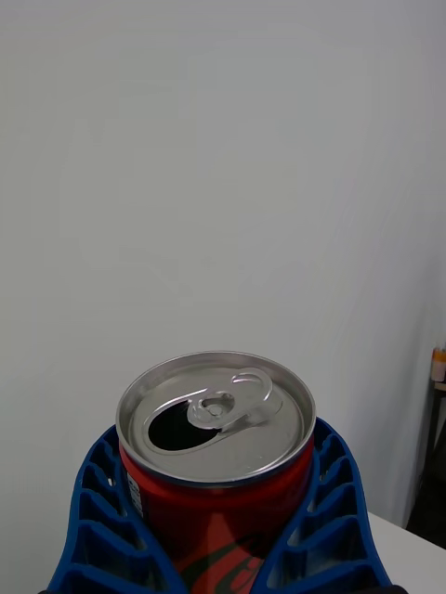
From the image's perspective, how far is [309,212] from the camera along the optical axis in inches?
21.44

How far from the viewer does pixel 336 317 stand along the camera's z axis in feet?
2.135

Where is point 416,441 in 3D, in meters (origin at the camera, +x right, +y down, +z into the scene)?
(0.682, 0.499, 1.267)

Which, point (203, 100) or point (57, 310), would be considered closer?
point (57, 310)

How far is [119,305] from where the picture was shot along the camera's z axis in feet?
1.095

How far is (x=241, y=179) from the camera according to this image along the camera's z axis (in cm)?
42.5

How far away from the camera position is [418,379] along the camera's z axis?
3.791 ft

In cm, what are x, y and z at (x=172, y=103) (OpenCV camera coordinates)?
(-4.7, -18.6, 34.4)

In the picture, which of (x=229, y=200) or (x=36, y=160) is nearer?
(x=36, y=160)

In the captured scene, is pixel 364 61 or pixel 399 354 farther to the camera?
pixel 399 354

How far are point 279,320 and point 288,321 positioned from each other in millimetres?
24

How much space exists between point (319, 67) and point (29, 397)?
55.3 centimetres

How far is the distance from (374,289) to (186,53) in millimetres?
597

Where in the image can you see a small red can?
[216,464]

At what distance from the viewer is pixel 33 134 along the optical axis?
268 mm

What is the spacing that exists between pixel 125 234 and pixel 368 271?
0.559 metres

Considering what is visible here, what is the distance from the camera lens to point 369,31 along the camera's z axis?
62.2 centimetres

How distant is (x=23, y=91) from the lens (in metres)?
0.260
